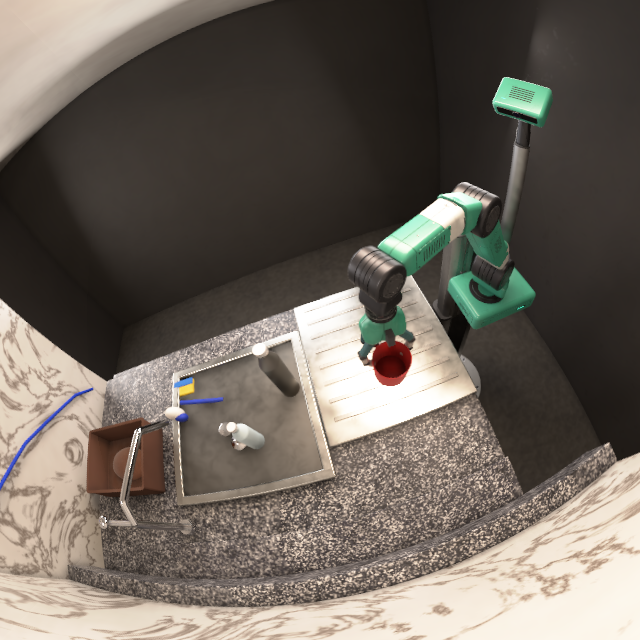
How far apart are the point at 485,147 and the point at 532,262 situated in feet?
2.866

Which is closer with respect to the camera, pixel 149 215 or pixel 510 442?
pixel 510 442

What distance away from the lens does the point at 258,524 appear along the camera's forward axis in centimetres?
78.6

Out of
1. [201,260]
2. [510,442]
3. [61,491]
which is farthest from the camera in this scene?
[201,260]

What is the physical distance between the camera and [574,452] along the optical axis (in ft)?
4.146

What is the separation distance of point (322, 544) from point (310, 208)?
2.402m

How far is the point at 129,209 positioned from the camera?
196.6cm

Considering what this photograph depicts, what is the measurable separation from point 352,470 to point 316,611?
17.96 inches

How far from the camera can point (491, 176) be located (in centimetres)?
171.8

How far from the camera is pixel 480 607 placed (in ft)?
0.775

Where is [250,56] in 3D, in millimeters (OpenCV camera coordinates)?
(-457, -1734, 1370)

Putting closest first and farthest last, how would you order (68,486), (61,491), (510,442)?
1. (61,491)
2. (68,486)
3. (510,442)

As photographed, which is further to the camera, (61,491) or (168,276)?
(168,276)

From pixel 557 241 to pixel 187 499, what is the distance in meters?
2.240

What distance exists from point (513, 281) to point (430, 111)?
1.880m

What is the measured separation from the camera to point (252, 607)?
0.512 meters

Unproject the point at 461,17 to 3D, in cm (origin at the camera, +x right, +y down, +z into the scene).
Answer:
(90.0, -192.4, 101.3)

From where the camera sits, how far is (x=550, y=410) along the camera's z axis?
1.475 meters

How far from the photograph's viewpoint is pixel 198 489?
878 mm

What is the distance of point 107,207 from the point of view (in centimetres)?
187.4

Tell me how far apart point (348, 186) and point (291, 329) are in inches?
66.91

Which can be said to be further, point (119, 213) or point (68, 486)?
point (119, 213)

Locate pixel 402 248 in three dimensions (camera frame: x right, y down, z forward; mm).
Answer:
(130, -112, 445)
